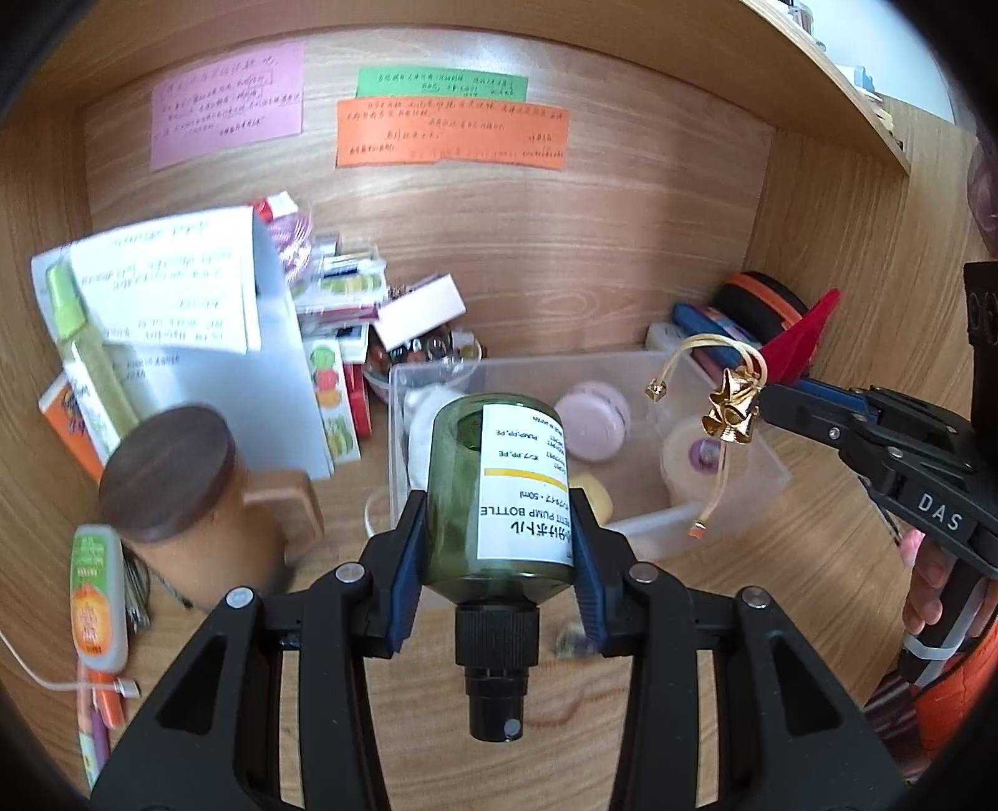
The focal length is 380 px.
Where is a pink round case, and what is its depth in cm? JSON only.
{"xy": [593, 417], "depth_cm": 28.0}
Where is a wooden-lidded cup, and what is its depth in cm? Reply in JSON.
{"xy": [181, 498], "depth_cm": 11.9}
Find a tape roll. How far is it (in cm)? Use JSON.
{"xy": [692, 462], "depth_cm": 23.1}
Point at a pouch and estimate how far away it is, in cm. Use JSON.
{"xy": [801, 343], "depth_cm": 13.2}
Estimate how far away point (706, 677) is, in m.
0.17
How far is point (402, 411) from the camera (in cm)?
26.0
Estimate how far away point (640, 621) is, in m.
0.07
